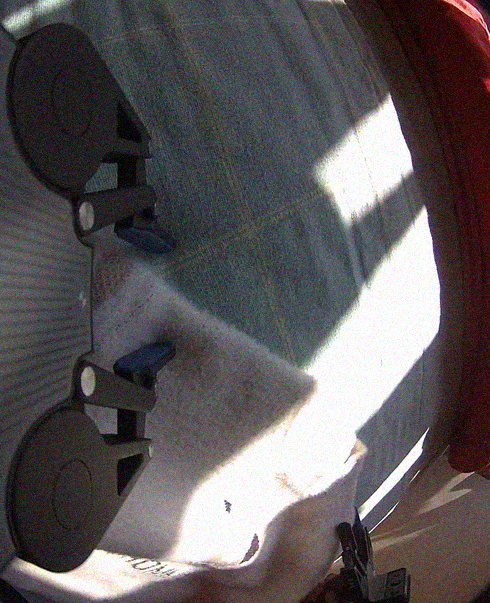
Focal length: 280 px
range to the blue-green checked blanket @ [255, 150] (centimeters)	16.5
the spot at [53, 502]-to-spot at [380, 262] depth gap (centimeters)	20.4
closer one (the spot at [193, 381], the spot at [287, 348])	spot at [193, 381]
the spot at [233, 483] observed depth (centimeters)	18.7
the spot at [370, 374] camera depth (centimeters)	26.5
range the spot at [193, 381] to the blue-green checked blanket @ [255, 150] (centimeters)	14.9
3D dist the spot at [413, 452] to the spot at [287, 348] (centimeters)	47.5
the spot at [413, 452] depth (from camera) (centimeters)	42.0
